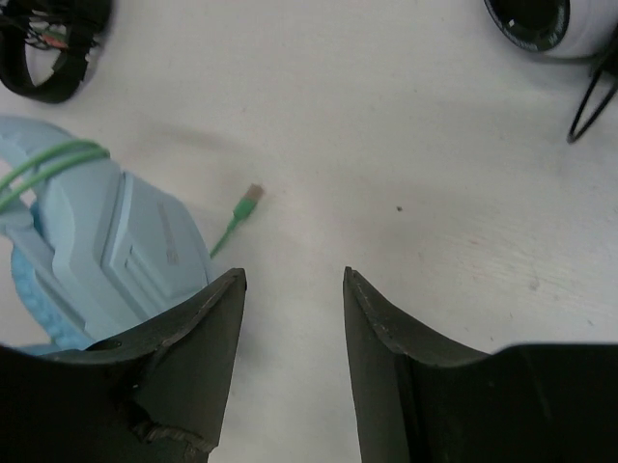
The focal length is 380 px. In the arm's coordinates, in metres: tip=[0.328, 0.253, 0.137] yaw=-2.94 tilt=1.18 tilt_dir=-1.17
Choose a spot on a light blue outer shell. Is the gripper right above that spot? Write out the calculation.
Light blue outer shell: pixel (126, 242)
Spot straight below the gripper: (378, 300)
Gap right in the image ≈ -0.083 m
Gap up in the image ≈ 0.020 m
Image right, in the arm's axes = (cos(yaw), sin(yaw)) = (cos(-2.94), sin(-2.94)) = (-0.980, -0.200)
Image up, in the arm's axes = (-sin(yaw), cos(yaw)) = (0.200, -0.980)
Move = gap right × image right + gap up × image up = -0.083 × (-0.980, -0.200) + 0.020 × (0.200, -0.980) = (0.085, -0.003) m
Goal = tip + move = (0.328, 0.253) + (0.085, -0.003) = (0.413, 0.250) m
Length of the move = √(0.085² + (-0.003)²) = 0.085 m
Lined up (within 0.02 m)? 0.085 ≥ 0.02, so no
